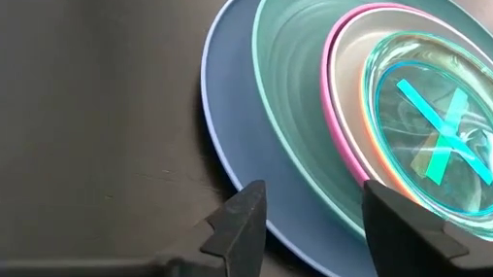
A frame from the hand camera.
> State whether the fingertips appear to the right or left of the light blue plate at (x=236, y=117) in the image.
Right
> To bring the hot pink plate at (x=333, y=117) to the light blue plate at (x=236, y=117), is the motion to the right or to the left in the image?
Left
> Is the direct distance between the teal-green plate at (x=296, y=130) and the gripper's fingertips at most 13 cm? Yes or no?
Yes
